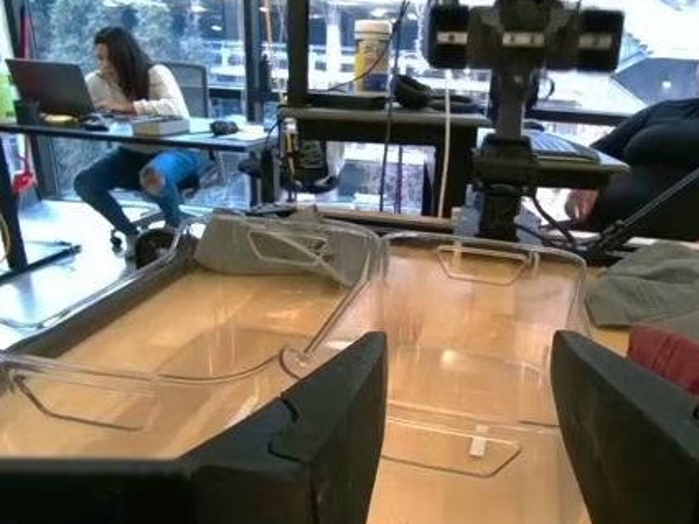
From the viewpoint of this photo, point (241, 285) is 617 mm away.
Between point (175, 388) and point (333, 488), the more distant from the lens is point (175, 388).
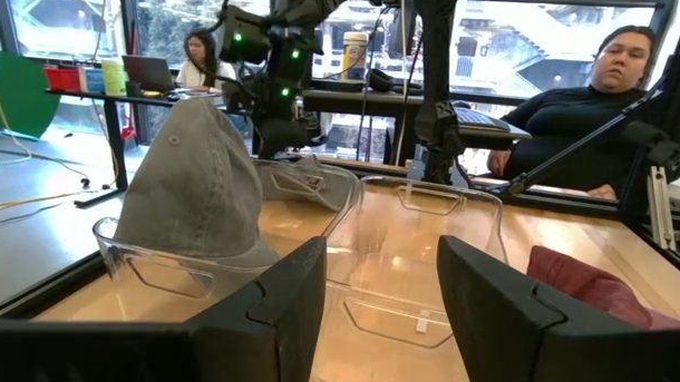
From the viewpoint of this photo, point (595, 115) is 1307 mm away.
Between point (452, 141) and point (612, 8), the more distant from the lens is point (612, 8).
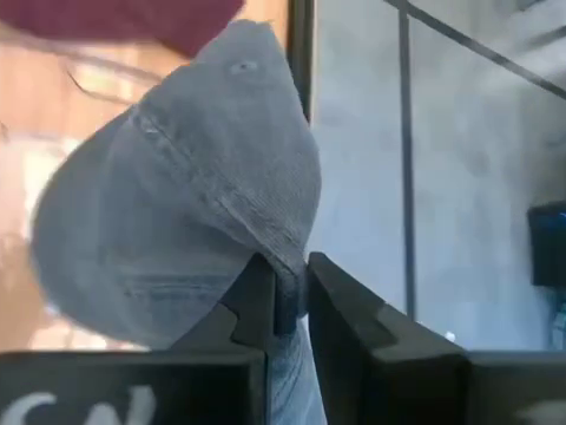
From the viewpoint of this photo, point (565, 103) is 2974 mm away.
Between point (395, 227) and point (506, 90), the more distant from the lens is point (506, 90).
